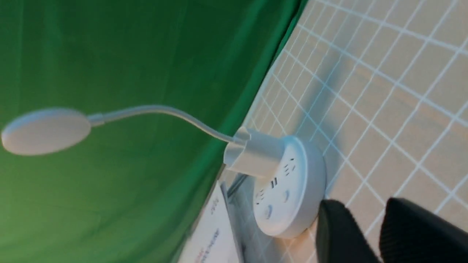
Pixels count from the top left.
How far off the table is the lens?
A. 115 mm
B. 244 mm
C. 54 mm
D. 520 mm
B

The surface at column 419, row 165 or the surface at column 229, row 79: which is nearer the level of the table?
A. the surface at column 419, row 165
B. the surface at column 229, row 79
A

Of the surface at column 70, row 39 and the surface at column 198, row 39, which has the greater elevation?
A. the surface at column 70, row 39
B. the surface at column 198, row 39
A

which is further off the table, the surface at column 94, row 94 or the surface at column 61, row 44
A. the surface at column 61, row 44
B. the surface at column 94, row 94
A

